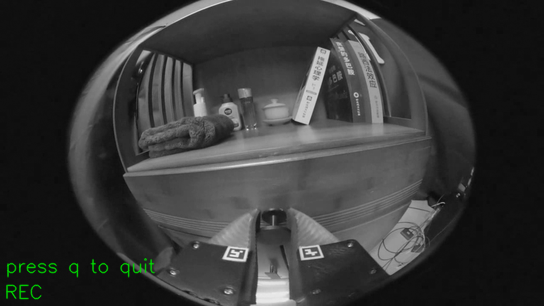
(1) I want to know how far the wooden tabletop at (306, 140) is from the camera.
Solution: Maybe 14.7 cm.
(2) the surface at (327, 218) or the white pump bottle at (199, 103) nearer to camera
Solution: The surface at (327, 218) sits closer.
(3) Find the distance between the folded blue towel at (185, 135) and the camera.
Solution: Roughly 18.3 cm from the viewpoint.
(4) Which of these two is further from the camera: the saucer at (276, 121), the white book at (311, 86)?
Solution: I'd go with the saucer.
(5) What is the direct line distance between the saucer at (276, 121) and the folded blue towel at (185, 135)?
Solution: About 23.6 cm apart.
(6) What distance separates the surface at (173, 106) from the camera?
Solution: Looks like 29.7 cm.
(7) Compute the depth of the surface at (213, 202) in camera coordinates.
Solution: 13.7 cm.
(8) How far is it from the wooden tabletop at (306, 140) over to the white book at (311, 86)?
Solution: ~20.3 cm
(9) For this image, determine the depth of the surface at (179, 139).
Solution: The camera is 18.4 cm from the surface at (179, 139).
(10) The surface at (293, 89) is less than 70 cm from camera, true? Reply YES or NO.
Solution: YES.
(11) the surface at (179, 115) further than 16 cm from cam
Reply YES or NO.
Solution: YES.
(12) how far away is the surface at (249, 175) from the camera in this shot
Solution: Roughly 12.7 cm from the viewpoint.
